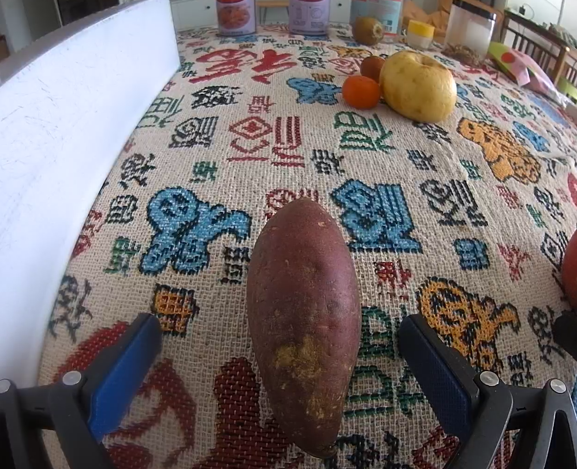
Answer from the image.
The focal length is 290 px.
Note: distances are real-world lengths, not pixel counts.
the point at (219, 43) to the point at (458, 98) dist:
32.6 centimetres
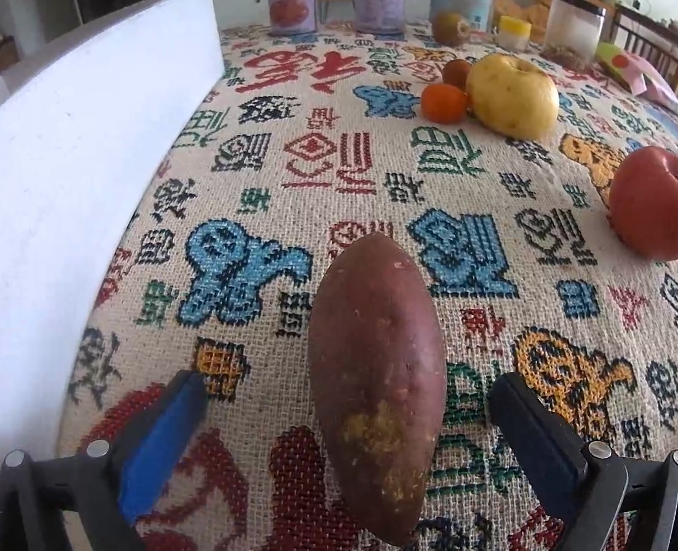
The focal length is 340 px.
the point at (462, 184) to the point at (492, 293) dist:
7.0 centimetres
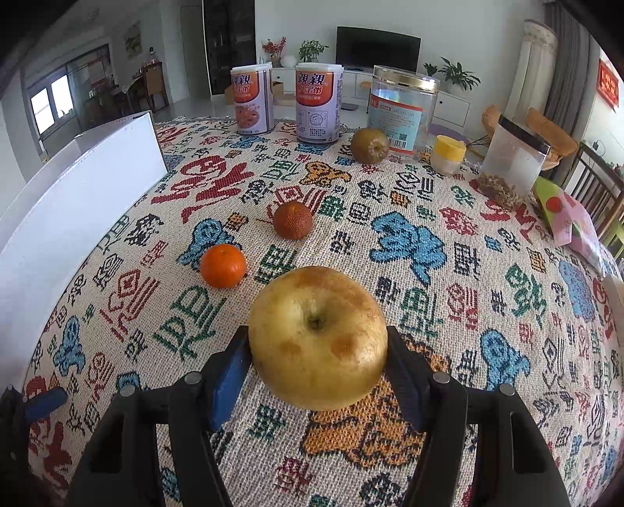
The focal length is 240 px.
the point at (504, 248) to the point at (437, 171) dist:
14.6 centimetres
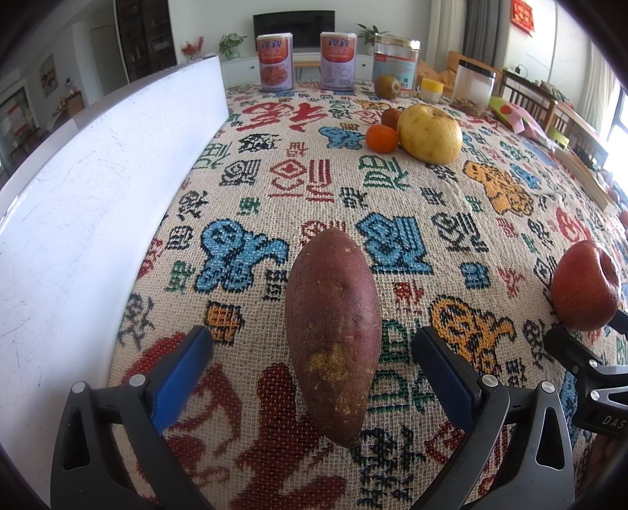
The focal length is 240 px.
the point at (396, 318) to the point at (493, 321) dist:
6.5 centimetres
